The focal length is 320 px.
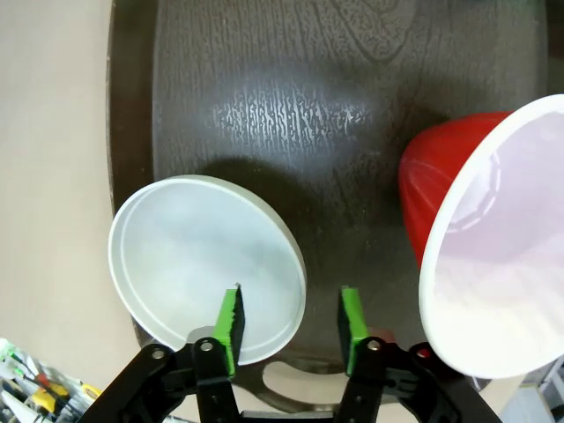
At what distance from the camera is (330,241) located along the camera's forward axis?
19.7 cm

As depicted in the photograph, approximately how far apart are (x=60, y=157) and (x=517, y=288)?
0.313 metres

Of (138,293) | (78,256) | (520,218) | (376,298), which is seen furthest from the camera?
(78,256)

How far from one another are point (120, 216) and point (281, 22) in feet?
0.448

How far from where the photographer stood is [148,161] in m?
0.194

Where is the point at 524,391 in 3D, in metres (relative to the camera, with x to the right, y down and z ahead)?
(1.470, 1.050, 1.326)

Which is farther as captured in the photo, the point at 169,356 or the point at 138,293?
the point at 138,293

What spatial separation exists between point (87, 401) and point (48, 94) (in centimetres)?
76.1

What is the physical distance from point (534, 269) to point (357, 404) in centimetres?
10.8

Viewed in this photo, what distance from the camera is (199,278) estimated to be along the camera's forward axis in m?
0.177

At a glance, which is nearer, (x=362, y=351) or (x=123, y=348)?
(x=362, y=351)

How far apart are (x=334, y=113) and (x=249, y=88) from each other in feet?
0.163

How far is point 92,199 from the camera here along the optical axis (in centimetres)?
21.9

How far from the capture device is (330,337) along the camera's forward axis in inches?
8.90

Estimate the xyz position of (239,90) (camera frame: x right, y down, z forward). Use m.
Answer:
(-0.025, -0.073, 0.172)

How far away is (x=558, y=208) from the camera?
107 mm

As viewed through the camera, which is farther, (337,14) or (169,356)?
(337,14)

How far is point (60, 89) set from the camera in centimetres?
19.0

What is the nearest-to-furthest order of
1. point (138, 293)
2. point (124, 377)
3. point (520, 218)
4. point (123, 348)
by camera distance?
point (124, 377) → point (520, 218) → point (138, 293) → point (123, 348)

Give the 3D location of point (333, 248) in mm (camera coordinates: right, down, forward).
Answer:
(32, 18, 199)

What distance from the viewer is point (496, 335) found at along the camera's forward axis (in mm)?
102

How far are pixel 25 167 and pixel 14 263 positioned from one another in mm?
127

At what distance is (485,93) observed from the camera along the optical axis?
0.491ft
